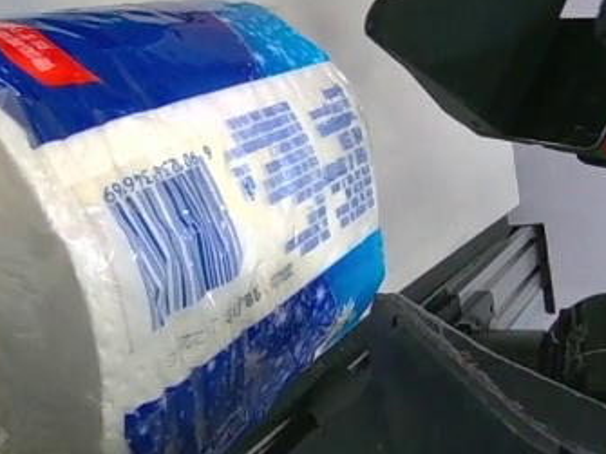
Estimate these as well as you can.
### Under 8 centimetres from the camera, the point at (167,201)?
no

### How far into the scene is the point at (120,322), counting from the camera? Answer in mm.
around 112 millimetres

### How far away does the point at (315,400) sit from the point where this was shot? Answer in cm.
around 39.3 centimetres

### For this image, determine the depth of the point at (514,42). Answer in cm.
around 29.1 centimetres

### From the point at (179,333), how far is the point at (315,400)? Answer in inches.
around 11.0 inches

